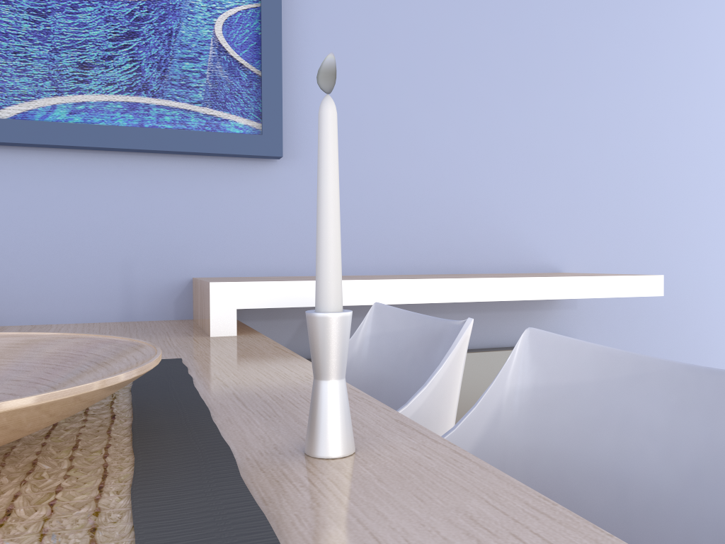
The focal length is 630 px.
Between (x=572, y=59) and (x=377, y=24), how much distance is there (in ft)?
2.48

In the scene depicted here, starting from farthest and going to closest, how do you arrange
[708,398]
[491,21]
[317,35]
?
[491,21]
[317,35]
[708,398]

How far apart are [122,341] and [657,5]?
8.06 feet

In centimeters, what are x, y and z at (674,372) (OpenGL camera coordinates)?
(35, -11, -70)

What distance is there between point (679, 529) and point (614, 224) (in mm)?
1853

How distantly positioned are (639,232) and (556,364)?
1764mm

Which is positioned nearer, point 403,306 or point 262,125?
point 262,125

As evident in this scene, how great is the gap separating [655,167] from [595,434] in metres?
1.93

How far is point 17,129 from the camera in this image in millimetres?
1611

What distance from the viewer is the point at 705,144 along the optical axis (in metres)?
2.49

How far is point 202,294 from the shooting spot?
1551 millimetres

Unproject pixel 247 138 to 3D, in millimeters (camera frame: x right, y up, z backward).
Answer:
(-331, 384, -1808)

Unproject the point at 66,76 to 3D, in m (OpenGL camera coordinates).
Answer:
(-0.78, 0.51, -1.65)

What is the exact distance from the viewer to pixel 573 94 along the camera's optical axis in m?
2.27

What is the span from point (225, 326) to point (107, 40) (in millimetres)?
875

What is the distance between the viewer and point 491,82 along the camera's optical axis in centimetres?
216

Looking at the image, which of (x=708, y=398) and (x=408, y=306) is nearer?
(x=708, y=398)

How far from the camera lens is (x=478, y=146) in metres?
2.15

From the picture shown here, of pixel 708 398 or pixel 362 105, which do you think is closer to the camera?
pixel 708 398

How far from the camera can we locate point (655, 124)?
240 centimetres

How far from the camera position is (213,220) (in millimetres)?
1850

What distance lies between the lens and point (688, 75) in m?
2.45

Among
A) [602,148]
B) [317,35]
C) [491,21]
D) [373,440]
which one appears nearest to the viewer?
[373,440]
